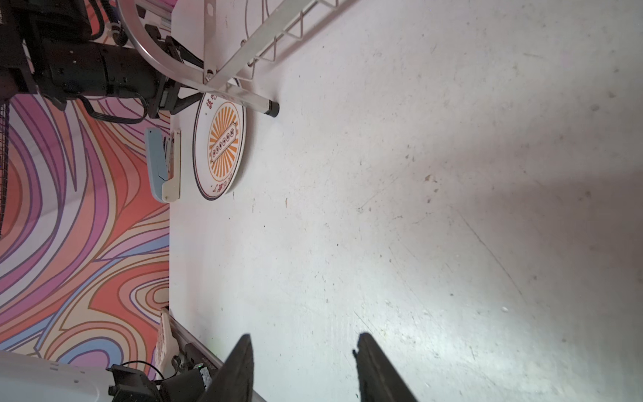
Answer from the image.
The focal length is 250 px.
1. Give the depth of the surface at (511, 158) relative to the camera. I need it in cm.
14.2 cm
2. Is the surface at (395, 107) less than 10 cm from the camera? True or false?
false
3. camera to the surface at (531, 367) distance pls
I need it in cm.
13.3 cm
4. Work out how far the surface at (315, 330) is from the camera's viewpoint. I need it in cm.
23.2 cm
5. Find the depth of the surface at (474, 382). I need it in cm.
14.8 cm
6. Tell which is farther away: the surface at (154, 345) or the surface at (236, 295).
the surface at (154, 345)
